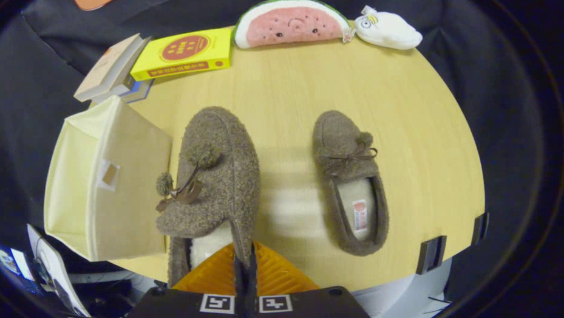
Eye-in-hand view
Input: From this vantage point, how far off is the spot at pixel (310,103)? I need it in centimeters.
Output: 35.4 cm
Input: camera to the spot at pixel (353,58) distance pls
I need it in centimeters.
Output: 40.0 cm
Input: I'd like to know the distance between the spot at pixel (109,160) and the spot at pixel (117,191). I need it in centimeters.
Output: 4.8 cm
Input: How far off is the spot at pixel (391,172) from whoever took this picture? I need it in centimeters.
Output: 29.5 cm
Input: Depth estimate for the spot at pixel (277,200), please. I need it in centimeters.
Output: 29.3 cm
Input: How far does the spot at pixel (117,191) lie from the point of view of this shot? I need it in centimeters.
Output: 18.7 cm
